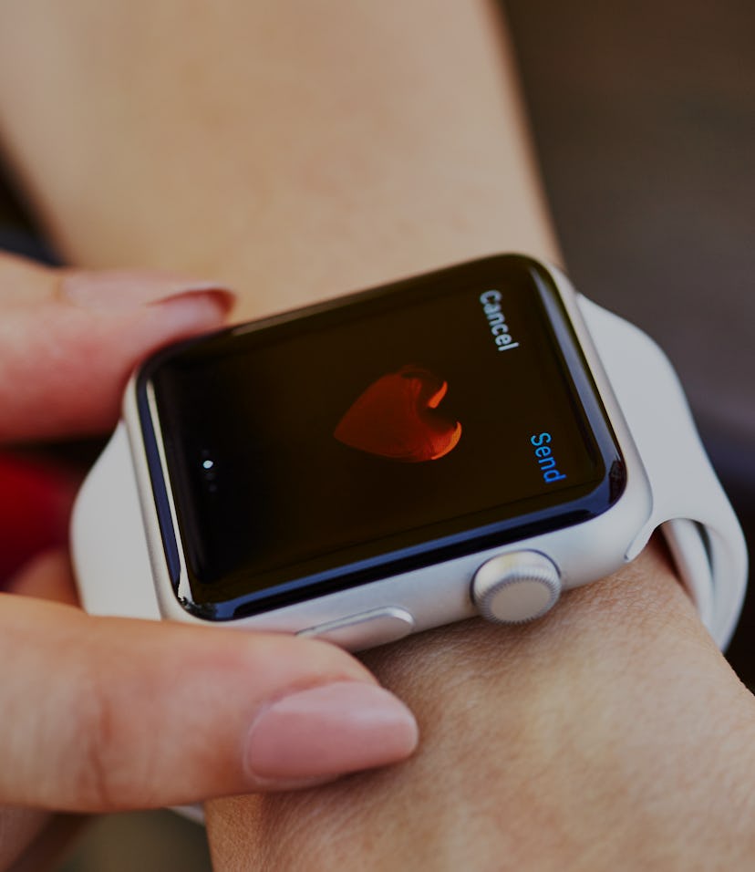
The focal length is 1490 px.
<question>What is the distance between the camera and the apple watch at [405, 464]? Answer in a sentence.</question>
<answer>The distance from the camera to the apple watch at [405, 464] is 11.9 centimetres.</answer>
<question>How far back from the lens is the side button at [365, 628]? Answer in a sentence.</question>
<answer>By my estimate, the side button at [365, 628] is 11.5 centimetres from the camera.</answer>
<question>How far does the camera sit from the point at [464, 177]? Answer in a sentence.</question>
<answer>The distance from the camera to the point at [464, 177] is 15.7 centimetres.</answer>
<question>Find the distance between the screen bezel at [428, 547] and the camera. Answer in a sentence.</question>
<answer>From where the picture was taken, the screen bezel at [428, 547] is about 11.4 centimetres away.</answer>
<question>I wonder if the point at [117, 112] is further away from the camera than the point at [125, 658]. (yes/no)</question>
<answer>Yes.</answer>
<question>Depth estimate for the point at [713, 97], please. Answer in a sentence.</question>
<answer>Relative to the camera, the point at [713, 97] sits at a depth of 17.4 centimetres.</answer>
